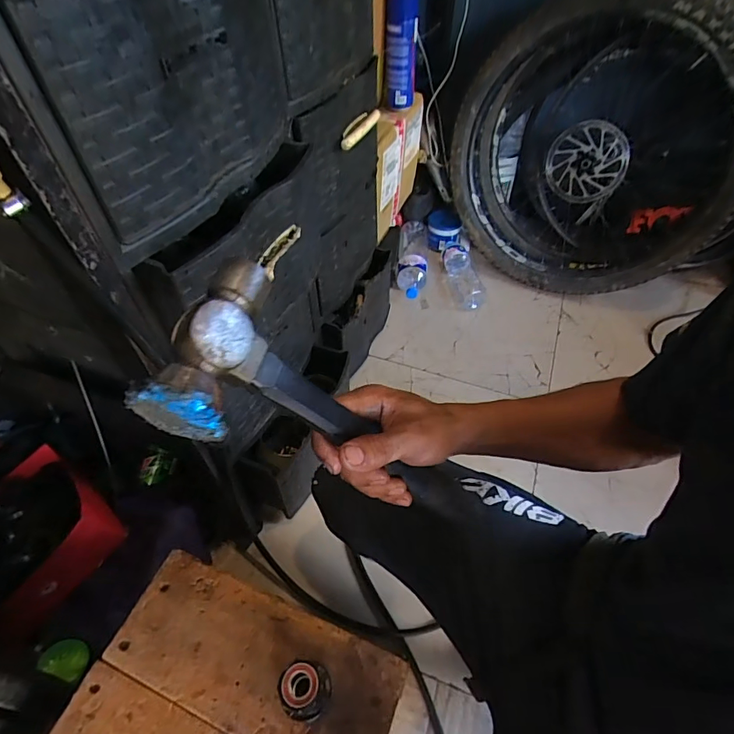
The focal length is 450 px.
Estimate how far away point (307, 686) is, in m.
0.337
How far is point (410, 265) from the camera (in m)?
1.312
